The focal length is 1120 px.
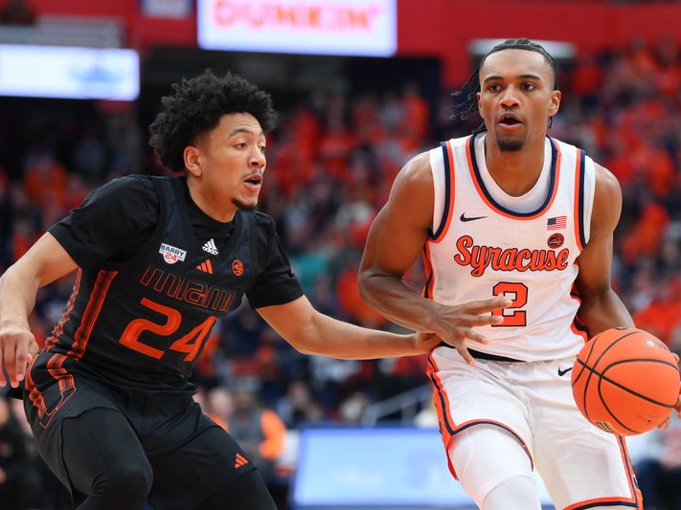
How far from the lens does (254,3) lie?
16.5 m

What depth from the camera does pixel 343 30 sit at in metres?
16.7

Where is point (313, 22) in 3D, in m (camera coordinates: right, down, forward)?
(-0.40, -3.45, 16.66)

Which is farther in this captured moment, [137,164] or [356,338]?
[137,164]

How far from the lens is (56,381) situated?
4.37m

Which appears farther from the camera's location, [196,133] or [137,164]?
[137,164]

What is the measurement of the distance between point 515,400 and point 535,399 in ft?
0.32

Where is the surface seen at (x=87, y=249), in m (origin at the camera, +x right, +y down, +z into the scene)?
(-0.95, -0.02, 4.25)

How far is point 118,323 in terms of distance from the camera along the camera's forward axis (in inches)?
173

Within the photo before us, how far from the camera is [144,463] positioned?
4093 millimetres

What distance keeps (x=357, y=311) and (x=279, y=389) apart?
184 centimetres

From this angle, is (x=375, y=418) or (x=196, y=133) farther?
(x=375, y=418)

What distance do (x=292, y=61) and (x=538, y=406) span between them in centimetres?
1721

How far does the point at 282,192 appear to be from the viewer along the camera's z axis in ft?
55.9

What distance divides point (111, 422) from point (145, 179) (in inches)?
39.1

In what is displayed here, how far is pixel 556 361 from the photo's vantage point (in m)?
4.59

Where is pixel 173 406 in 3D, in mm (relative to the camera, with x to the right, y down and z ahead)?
(-666, 605, 4507)

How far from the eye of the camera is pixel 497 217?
4.50m

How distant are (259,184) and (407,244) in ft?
2.19

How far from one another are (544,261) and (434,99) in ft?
52.2

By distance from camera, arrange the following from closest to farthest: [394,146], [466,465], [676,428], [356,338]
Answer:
[466,465]
[356,338]
[676,428]
[394,146]

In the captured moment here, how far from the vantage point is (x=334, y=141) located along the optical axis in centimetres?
1807

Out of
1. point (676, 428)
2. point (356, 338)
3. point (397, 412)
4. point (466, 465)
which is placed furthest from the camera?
point (397, 412)
